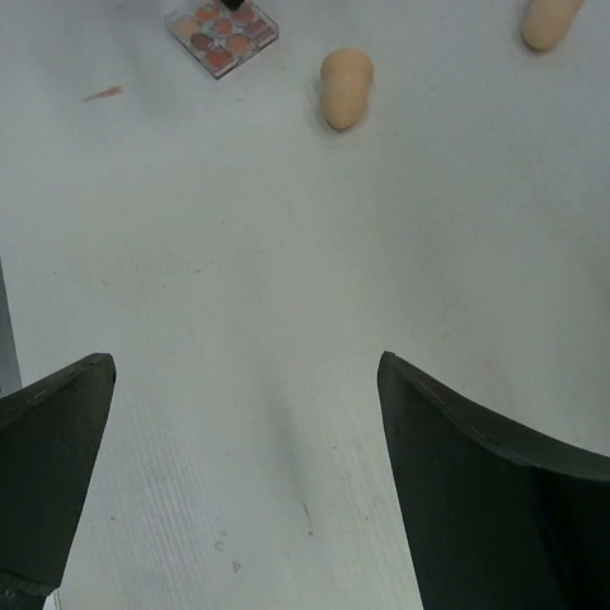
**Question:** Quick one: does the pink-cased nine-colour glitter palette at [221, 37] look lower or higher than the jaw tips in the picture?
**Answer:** higher

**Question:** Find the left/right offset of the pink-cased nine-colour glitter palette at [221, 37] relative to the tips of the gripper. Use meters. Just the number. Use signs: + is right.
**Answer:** -0.032

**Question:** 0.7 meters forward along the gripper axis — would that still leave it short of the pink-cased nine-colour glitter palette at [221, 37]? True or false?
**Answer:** false

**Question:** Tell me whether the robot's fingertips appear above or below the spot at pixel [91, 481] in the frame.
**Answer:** above

